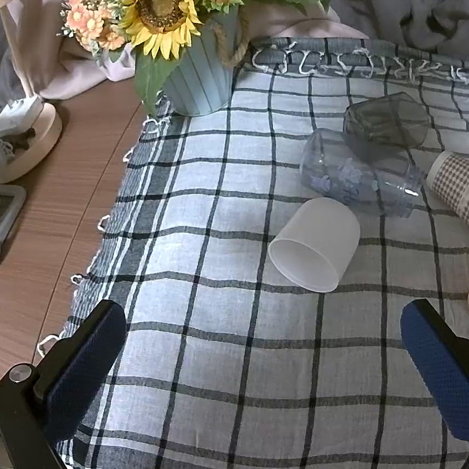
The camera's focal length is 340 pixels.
Find the sunflower pot and give the pixel.
=> [202, 71]
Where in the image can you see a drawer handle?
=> Not in frame
Point to a white cup, then give the depth in meters.
=> [317, 243], 0.263 meters
i need the depth for the smoky grey cup near [385, 120]
=> 0.377 meters
